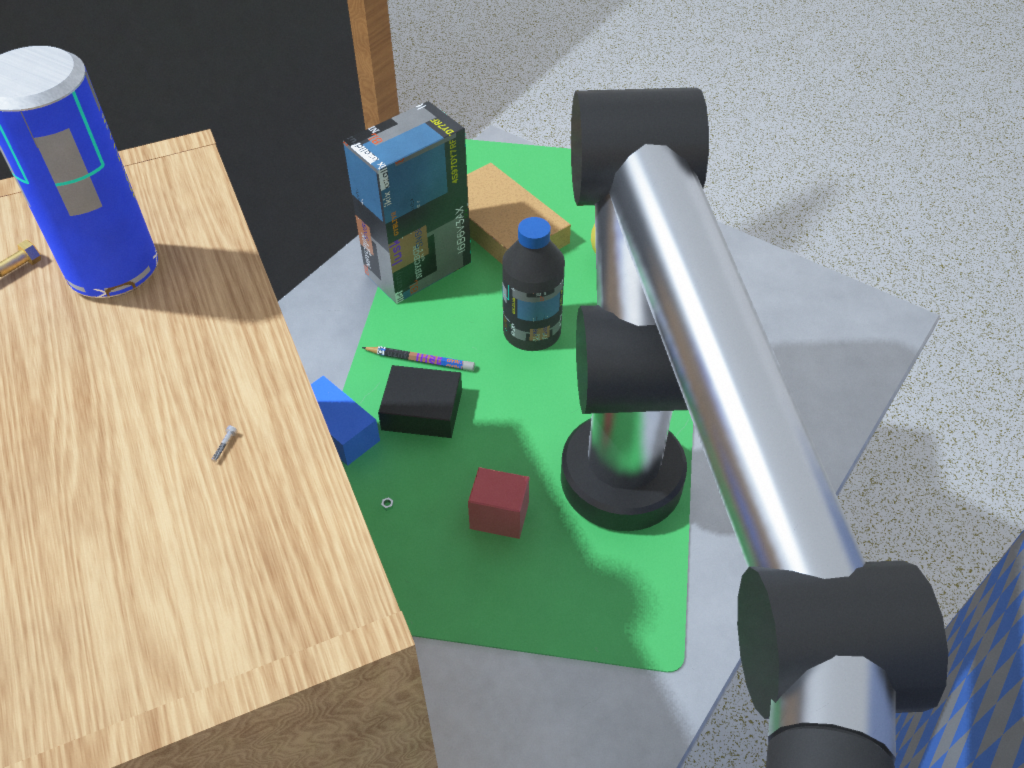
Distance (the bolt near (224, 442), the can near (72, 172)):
15.8 cm
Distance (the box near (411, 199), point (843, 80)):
215.0 cm
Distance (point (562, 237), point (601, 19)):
208.3 cm
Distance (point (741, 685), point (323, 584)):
129.0 cm
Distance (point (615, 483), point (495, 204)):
40.0 cm
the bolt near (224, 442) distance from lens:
48.2 cm
